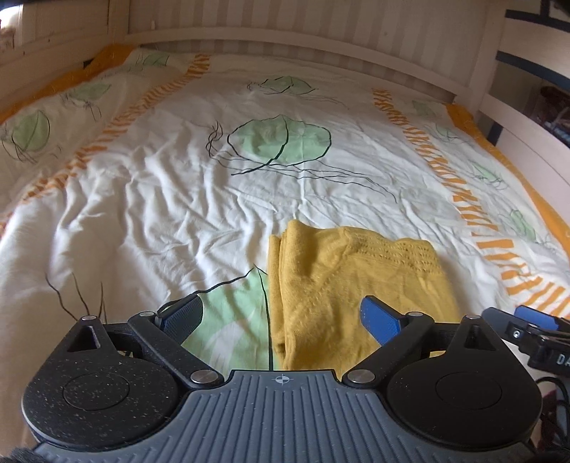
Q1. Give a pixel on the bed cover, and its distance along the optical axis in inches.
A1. (160, 199), 14 inches

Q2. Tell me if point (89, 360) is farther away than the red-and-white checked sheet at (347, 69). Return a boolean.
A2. Can't see any red-and-white checked sheet

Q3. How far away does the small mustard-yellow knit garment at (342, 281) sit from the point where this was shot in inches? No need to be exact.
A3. 10 inches

